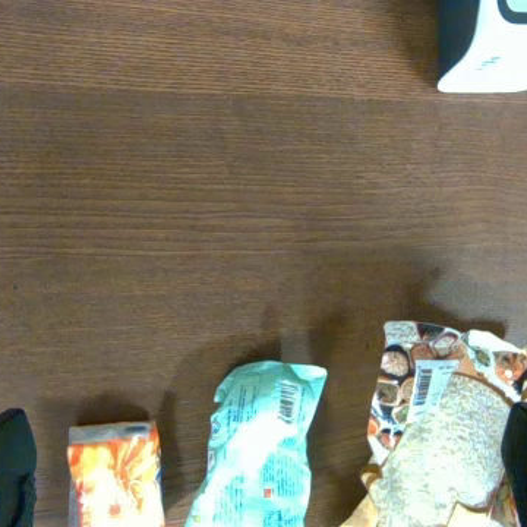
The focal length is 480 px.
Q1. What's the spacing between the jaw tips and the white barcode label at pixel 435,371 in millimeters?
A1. 238 millimetres.

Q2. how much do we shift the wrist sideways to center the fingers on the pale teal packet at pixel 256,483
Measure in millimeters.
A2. 9 millimetres left.

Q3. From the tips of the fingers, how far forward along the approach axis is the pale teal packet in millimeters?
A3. 129 millimetres.

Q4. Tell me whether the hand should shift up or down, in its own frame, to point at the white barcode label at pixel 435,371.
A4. Down.

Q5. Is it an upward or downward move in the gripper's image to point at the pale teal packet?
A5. Down.

